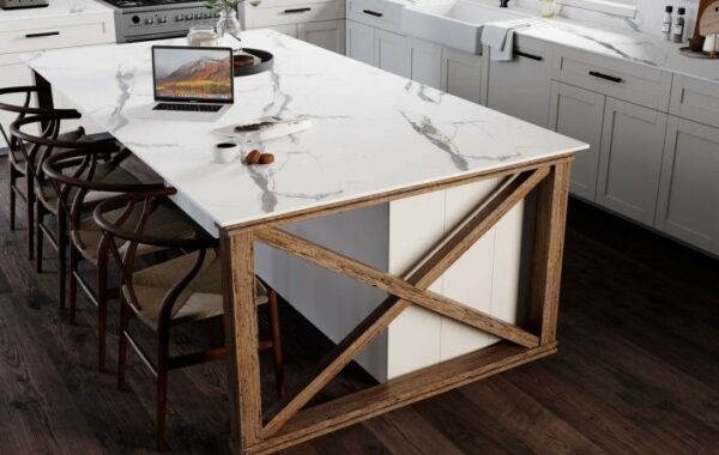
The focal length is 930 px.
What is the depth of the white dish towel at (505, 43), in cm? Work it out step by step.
Edges: (483, 25), (529, 25)
Physical size ≈ 25.2 cm
Apparent size = 529 - 483 = 46 px
Depth = focal length · physical size / apparent size = 930 · 25.2 / 46 = 509.5 cm
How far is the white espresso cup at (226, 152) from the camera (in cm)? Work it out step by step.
Edges: (213, 152), (239, 152)
Physical size ≈ 8.6 cm
Apparent size = 239 - 213 = 26 px
Depth = focal length · physical size / apparent size = 930 · 8.6 / 26 = 307.6 cm
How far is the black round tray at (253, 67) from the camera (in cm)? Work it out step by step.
Edges: (234, 62), (273, 62)
Physical size ≈ 18.4 cm
Apparent size = 273 - 234 = 39 px
Depth = focal length · physical size / apparent size = 930 · 18.4 / 39 = 438.8 cm
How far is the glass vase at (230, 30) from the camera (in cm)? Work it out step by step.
Edges: (234, 10), (234, 47)
Physical size ≈ 17.9 cm
Apparent size = 47 - 10 = 37 px
Depth = focal length · physical size / apparent size = 930 · 17.9 / 37 = 449.9 cm
